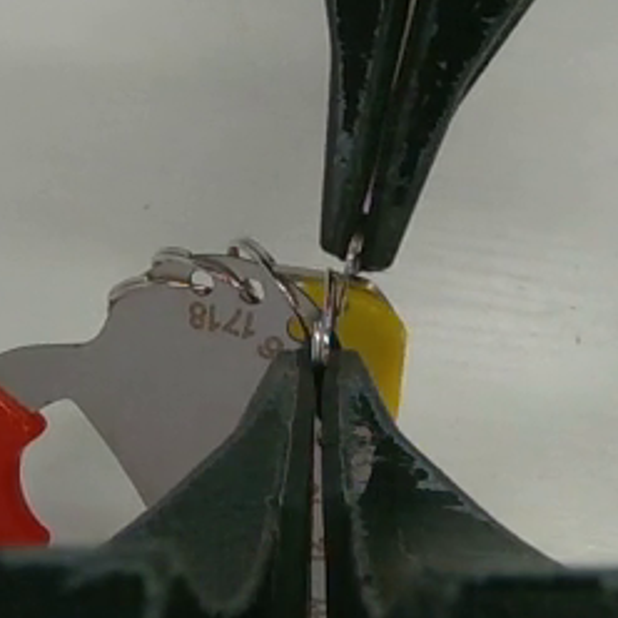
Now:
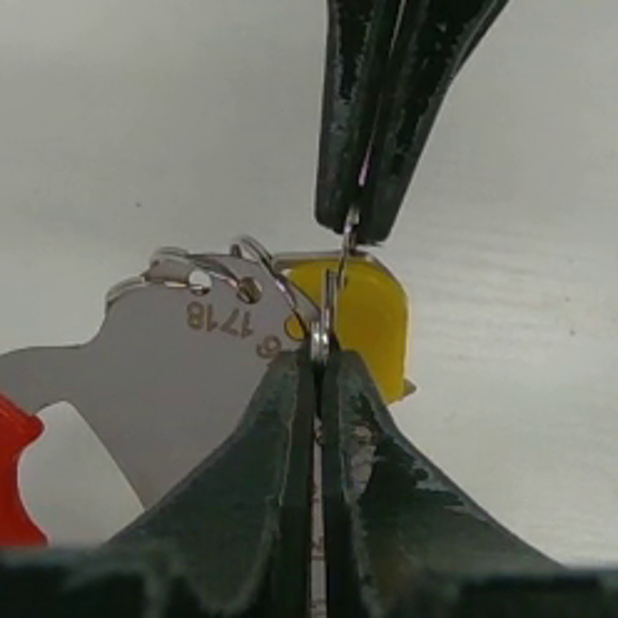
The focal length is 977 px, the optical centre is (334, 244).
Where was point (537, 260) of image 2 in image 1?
[542, 267]
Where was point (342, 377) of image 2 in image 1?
on the gripper
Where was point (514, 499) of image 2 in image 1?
[516, 507]
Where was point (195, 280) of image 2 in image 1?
[197, 280]
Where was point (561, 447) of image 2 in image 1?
[564, 455]
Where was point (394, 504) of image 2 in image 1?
on the gripper
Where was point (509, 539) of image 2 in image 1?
on the gripper
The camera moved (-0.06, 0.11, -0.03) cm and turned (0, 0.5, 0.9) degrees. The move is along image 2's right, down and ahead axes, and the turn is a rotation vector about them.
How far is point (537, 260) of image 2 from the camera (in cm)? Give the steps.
Match in image 1: (542, 267)
Lens distortion: small
Corrected for the turn = (542, 267) rotated by (0, -0.5, -0.9) degrees = (533, 264)
Parallax in x = 533 - 537 = -4 px, too small to triangulate
Depth by eye ~ 27.8 cm
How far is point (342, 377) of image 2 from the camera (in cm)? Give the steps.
Match in image 1: it moves with the camera, so can't triangulate
Depth by eye ~ 12.8 cm
